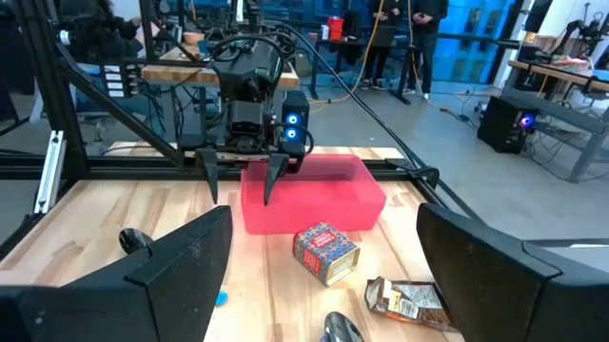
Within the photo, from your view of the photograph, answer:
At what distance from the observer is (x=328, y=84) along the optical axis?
4.670 metres

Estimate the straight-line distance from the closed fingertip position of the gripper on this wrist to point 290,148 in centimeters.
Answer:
36.8

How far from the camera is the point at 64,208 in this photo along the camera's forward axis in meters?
0.536

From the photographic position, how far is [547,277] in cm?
6.2

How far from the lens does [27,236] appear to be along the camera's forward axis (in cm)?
47.2

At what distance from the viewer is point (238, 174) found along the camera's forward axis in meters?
0.672

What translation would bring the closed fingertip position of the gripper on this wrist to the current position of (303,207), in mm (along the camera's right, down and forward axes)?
(-10, 44, 395)

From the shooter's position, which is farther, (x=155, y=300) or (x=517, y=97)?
(x=517, y=97)

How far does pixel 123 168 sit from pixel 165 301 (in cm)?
67.2

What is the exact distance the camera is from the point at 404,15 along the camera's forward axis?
390.8cm

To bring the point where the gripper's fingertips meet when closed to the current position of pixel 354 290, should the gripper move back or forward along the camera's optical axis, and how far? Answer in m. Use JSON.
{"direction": "forward", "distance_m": 0.334}

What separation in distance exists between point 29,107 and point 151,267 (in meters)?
3.979

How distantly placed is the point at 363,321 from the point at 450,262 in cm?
35.3

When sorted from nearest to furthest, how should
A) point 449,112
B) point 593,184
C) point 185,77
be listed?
point 185,77
point 593,184
point 449,112

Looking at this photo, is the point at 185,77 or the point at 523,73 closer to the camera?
the point at 185,77

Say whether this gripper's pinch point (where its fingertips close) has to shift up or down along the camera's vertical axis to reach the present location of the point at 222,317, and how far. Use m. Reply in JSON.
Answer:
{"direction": "down", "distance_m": 0.169}

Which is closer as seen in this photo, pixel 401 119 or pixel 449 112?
pixel 401 119

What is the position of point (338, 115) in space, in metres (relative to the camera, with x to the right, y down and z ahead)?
(0.418, -0.634, 3.651)

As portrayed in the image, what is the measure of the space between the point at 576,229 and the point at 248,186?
244.2cm

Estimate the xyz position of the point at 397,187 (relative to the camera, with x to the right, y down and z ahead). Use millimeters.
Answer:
(217, 42, 710)

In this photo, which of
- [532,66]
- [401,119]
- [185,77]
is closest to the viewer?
[185,77]

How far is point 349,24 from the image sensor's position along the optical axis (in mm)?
3843

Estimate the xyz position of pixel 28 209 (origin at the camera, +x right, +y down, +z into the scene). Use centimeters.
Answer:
(-49.0, 7.2, 54.6)

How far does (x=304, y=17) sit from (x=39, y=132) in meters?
3.199

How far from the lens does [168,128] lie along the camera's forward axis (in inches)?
67.16

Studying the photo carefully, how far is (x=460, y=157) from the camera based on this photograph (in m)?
2.913

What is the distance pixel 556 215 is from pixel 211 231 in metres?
2.800
